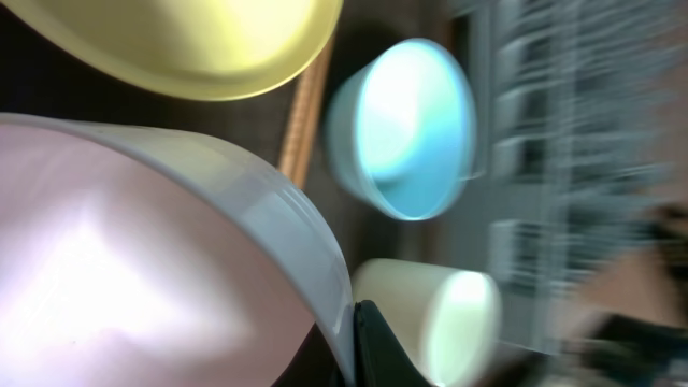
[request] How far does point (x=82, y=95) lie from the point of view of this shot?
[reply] 158 millimeters
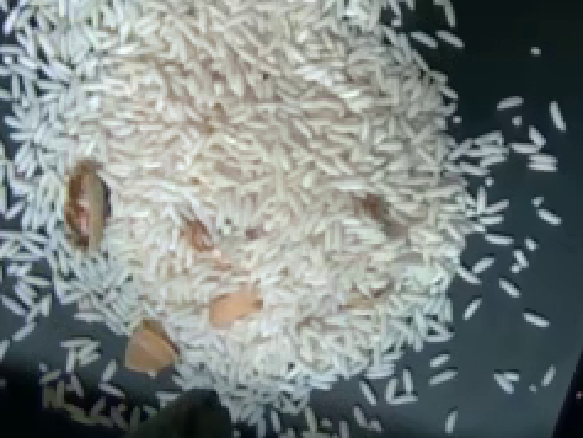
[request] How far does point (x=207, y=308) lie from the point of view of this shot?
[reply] 202 millimeters
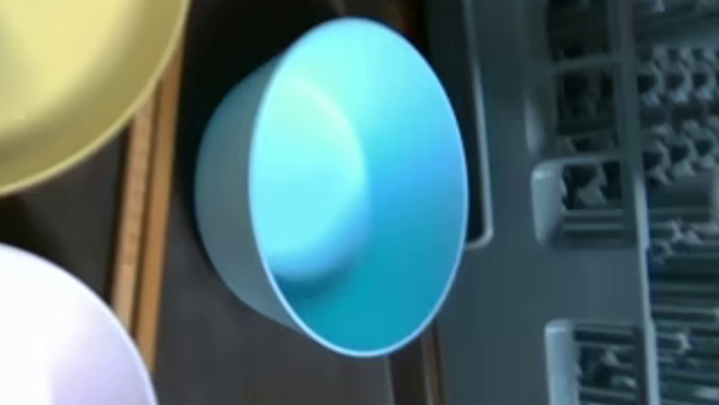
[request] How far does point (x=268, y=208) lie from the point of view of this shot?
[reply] 292 millimeters
